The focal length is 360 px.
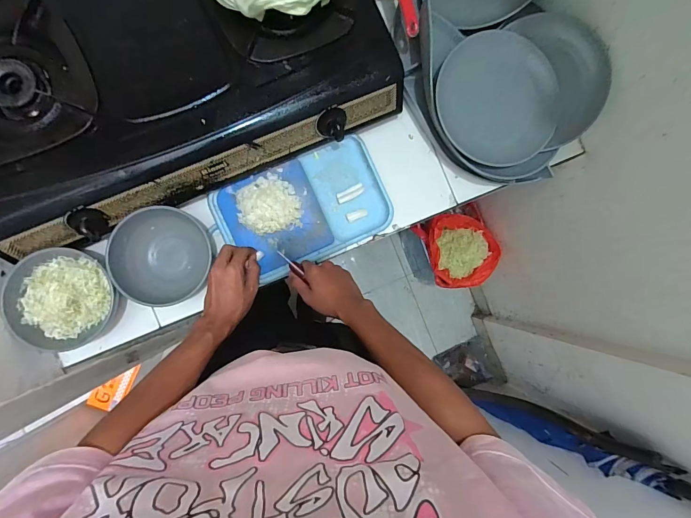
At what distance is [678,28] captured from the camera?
1.777 feet

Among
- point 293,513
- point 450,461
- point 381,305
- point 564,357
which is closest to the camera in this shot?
point 293,513

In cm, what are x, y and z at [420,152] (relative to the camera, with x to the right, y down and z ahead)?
(15.0, -21.3, 72.5)

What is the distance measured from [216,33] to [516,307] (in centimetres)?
116.4

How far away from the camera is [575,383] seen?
1.026 m

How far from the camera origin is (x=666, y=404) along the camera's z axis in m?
0.758

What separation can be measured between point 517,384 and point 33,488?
1.419 meters

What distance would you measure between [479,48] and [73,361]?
897 millimetres

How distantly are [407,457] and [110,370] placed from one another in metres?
0.795

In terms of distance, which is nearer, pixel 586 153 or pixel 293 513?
pixel 293 513

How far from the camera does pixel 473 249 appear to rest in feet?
3.848

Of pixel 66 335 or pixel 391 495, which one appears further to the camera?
pixel 66 335

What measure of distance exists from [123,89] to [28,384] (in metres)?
0.472

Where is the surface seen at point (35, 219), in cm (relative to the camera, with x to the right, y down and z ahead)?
(-45.8, -5.8, 53.6)

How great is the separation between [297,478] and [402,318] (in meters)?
1.277

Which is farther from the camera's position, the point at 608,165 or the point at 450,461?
the point at 608,165

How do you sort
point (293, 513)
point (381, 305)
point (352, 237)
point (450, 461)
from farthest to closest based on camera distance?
point (381, 305)
point (352, 237)
point (450, 461)
point (293, 513)

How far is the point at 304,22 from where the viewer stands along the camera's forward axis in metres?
0.588

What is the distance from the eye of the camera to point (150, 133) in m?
0.544

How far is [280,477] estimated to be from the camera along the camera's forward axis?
0.934 ft

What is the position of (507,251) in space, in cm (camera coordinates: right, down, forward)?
(52.3, -2.4, 117.4)

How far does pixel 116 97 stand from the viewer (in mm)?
538

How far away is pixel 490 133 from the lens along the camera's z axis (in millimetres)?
668
